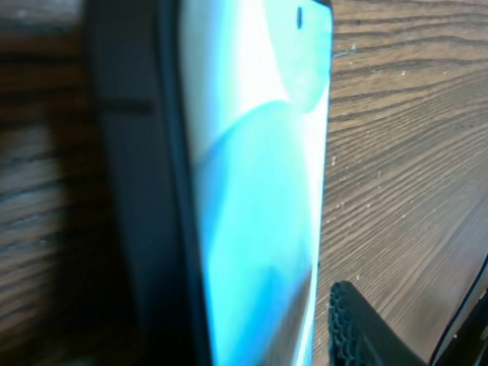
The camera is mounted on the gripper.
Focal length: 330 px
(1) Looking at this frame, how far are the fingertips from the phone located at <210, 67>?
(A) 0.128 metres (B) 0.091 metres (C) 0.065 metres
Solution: C
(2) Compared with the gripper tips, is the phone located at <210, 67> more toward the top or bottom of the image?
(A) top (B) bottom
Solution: A
